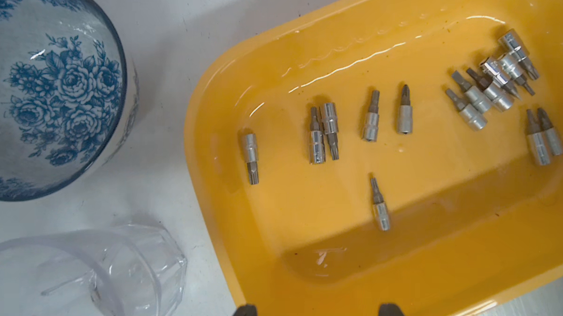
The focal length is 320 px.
In a top-bottom mirrored copy of this photo, which side shows the blue-patterned bowl located at (26, 86), left or right?
left

If the hand sits mid-frame, which side of it, right or left, has less room to spare because of the shallow yellow plastic storage box located at (498, 222)?
right

If the image were cropped to keep only x >= width / 2, would the part of the shallow yellow plastic storage box located at (498, 222) be cut out?
no

